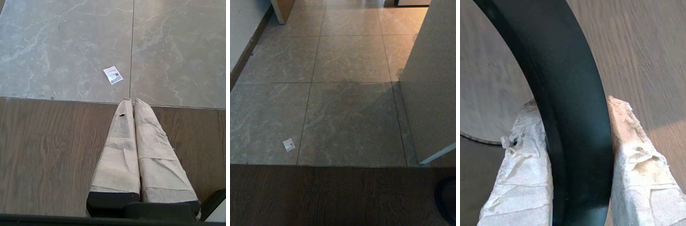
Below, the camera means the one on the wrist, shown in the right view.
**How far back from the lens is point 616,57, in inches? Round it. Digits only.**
21

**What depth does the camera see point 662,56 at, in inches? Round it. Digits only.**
22

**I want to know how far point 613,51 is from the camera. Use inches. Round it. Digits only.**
21

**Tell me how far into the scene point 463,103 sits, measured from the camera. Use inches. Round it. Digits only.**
20

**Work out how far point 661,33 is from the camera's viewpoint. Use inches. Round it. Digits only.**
22

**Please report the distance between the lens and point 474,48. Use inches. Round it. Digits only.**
20

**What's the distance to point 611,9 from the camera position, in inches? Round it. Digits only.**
21

